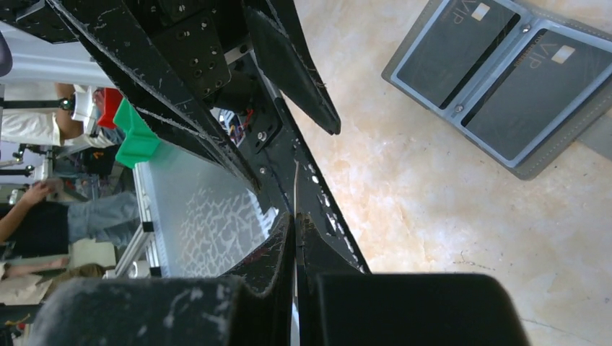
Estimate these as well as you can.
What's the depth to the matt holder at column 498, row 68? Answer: ~243 millimeters
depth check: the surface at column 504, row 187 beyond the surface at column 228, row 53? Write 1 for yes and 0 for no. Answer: 1
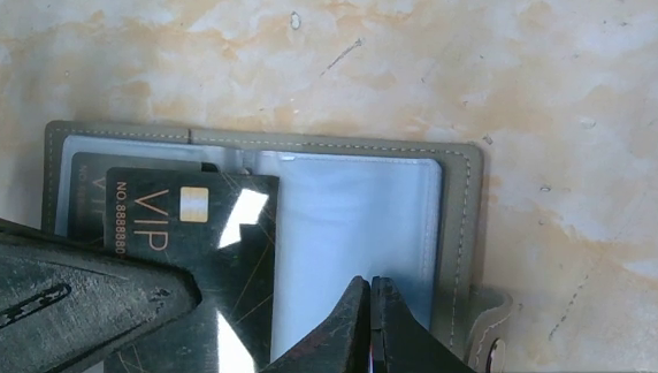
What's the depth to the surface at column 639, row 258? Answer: ~128 millimeters
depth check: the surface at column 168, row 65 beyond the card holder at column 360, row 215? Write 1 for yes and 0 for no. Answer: 1
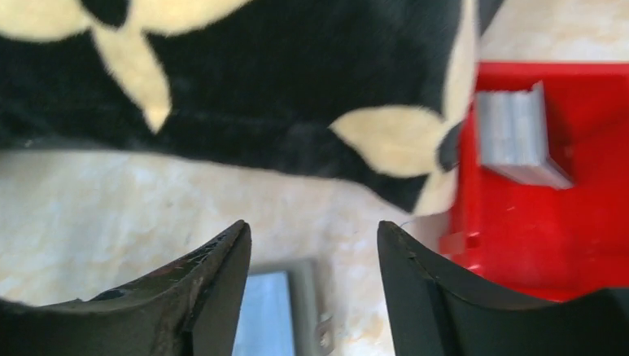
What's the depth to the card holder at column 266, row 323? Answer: ~267 millimeters
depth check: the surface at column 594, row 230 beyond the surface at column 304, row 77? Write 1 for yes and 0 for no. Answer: 1
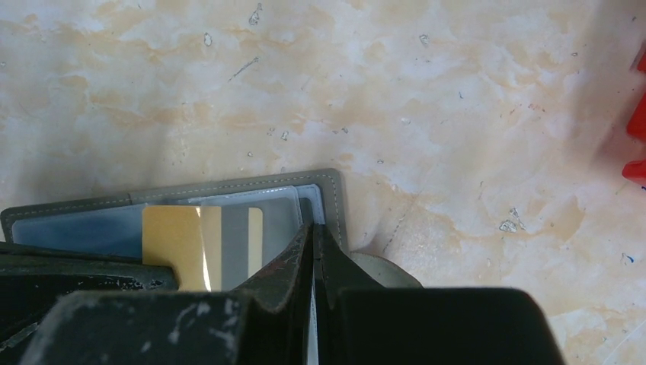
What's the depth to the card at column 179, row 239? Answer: ~149 millimeters
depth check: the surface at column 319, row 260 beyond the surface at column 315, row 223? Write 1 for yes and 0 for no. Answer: 0
